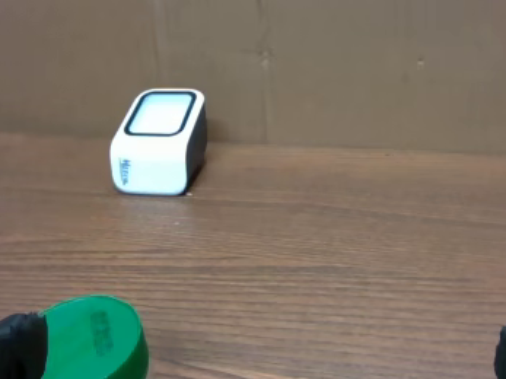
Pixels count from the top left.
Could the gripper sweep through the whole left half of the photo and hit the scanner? yes
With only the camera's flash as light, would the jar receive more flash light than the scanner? yes
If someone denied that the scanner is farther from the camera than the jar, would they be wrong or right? wrong
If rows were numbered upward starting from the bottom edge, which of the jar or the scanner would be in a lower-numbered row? the jar
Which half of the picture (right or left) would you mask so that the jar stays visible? right
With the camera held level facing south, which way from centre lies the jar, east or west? east
